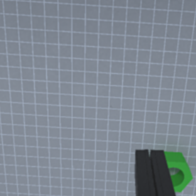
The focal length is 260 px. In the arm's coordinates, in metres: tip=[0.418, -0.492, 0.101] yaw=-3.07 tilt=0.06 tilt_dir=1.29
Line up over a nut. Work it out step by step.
Nut: pixel (179, 176)
Where the gripper would land: (140, 76)
Gap right in the picture: about 0.039 m
Gap up in the picture: about -0.096 m
Picture right, in the arm's axes = (cos(yaw), sin(yaw)) = (cos(-3.07), sin(-3.07)) = (-0.997, -0.072)
Picture up, in the arm's axes = (-sin(yaw), cos(yaw)) = (0.072, -0.997)
Move = gap right * picture right + gap up * picture up = 0.039 * (-0.997, -0.072) + (-0.096) * (0.072, -0.997) = (-0.046, 0.093) m
New position = tip + move = (0.418, -0.492) + (-0.046, 0.093) = (0.372, -0.399) m
Distance to move = sqrt((-0.046)^2 + 0.093^2) = 0.104 m
Lined up before the move (within 0.02 m)? 0.104 >= 0.02, so no
